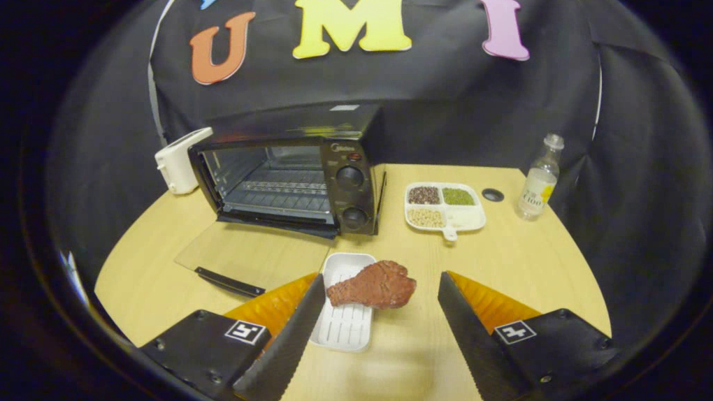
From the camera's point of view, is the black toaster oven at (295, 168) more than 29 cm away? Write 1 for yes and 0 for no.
1
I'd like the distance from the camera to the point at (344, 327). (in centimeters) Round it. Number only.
23
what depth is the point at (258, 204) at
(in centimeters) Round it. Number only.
41
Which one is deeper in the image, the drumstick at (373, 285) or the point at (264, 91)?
point at (264, 91)
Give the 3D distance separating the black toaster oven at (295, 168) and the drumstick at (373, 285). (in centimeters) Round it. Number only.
39
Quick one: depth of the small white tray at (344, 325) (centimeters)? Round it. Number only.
23
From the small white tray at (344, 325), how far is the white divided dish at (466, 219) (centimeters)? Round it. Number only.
30
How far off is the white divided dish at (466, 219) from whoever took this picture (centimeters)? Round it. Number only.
38
